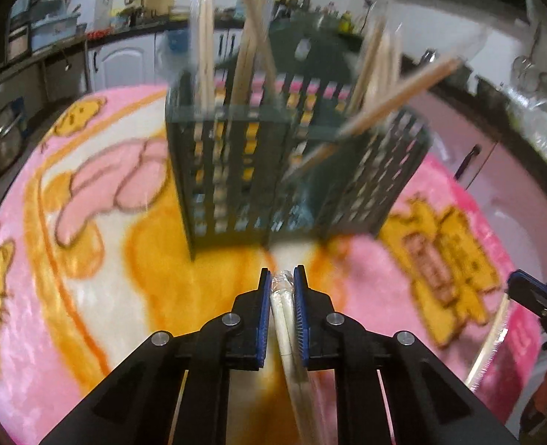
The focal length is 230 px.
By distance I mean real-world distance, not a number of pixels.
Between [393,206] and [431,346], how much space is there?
16.2cm

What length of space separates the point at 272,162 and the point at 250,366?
0.100m

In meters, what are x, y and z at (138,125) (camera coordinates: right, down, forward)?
(-0.209, -0.148, 0.285)

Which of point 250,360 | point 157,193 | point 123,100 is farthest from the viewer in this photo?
point 123,100

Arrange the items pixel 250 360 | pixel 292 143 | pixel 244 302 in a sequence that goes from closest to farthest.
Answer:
pixel 250 360, pixel 244 302, pixel 292 143

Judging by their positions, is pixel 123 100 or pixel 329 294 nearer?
pixel 329 294

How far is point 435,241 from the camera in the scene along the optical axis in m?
0.223

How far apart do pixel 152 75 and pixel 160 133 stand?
1129 millimetres

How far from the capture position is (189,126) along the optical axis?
9.5 centimetres

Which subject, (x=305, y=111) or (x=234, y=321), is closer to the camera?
(x=234, y=321)

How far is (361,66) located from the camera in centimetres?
14.8

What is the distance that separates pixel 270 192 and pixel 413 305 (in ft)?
0.512

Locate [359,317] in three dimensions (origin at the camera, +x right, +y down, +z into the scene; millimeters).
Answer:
(64, 71, 152)

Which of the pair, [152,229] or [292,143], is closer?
[292,143]

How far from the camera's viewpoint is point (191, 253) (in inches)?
6.25

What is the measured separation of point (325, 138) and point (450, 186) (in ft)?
1.083

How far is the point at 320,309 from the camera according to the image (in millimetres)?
84

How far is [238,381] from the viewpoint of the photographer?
11.3 centimetres

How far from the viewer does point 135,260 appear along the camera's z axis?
0.152 metres

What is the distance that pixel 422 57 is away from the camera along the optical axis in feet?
2.120

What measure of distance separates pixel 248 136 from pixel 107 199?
0.572ft

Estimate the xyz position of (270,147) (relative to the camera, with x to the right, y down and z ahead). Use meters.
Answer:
(-0.002, -0.039, 0.116)

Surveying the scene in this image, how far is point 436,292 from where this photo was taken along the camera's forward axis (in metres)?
0.175
